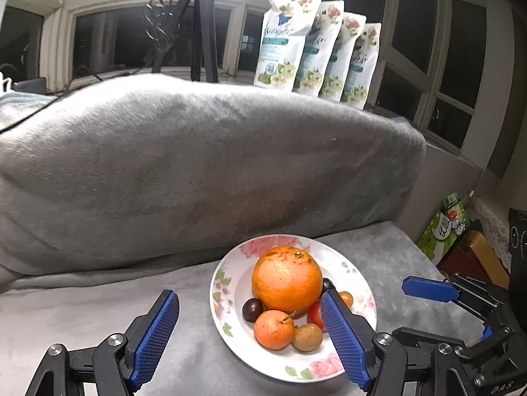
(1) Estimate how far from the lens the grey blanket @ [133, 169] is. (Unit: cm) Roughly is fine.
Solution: Looks like 16 cm.
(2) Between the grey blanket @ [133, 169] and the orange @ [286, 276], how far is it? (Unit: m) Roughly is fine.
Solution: Looks like 0.16 m.
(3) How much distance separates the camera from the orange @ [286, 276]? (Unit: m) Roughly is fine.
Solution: Depth: 0.20 m.
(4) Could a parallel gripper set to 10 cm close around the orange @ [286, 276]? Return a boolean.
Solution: true
